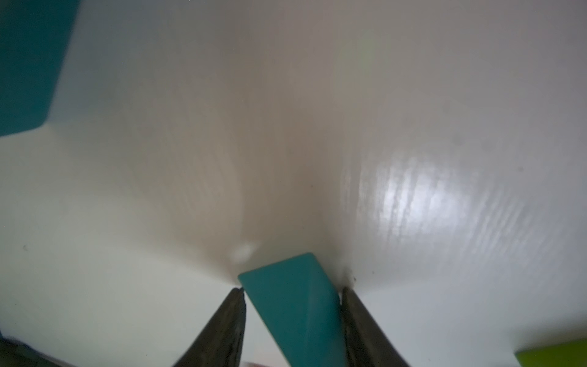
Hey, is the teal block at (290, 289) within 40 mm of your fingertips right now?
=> Yes
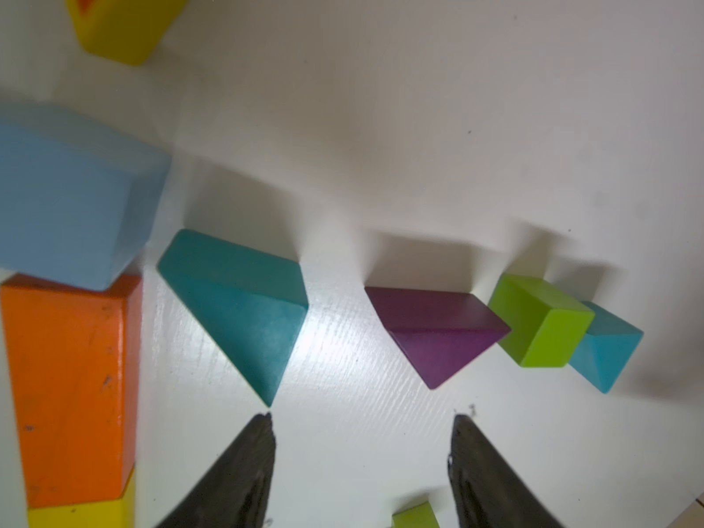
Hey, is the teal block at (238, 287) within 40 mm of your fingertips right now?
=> No
